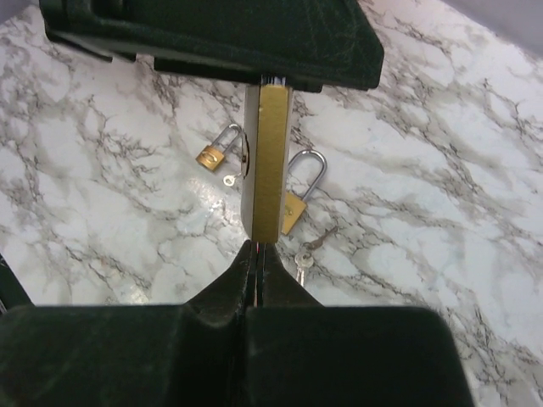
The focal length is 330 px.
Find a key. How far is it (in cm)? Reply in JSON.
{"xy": [304, 260], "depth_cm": 38.6}
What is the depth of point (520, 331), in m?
0.347
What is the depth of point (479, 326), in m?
0.351
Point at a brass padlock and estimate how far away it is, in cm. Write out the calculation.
Pixel: (212, 156)
Edge pixels: (203, 166), (238, 125)
Apparent size = √((238 - 203)² + (166 - 125)²) = 54 px
Physical size ≈ 7.5 cm
Distance = focal length × physical size / apparent size = 330 × 7.5 / 54 = 45.8 cm
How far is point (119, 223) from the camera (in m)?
0.420
